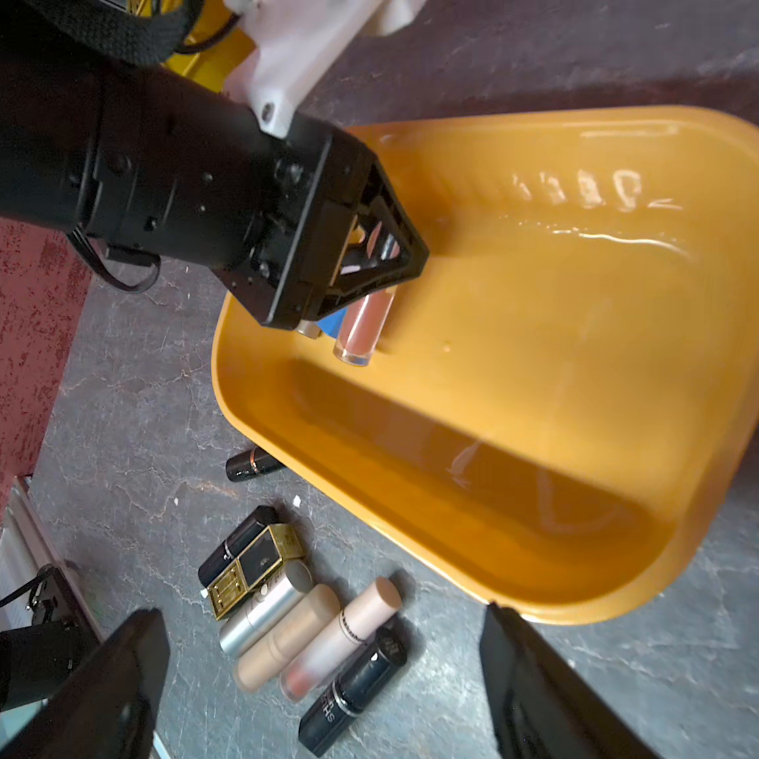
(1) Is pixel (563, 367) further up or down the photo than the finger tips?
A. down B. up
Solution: B
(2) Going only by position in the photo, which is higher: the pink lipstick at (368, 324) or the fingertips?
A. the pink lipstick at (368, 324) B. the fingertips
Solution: A
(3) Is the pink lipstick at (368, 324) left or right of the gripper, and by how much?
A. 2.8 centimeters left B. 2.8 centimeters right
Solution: B
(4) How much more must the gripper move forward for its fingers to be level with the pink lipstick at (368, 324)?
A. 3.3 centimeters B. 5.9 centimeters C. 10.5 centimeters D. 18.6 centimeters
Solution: D
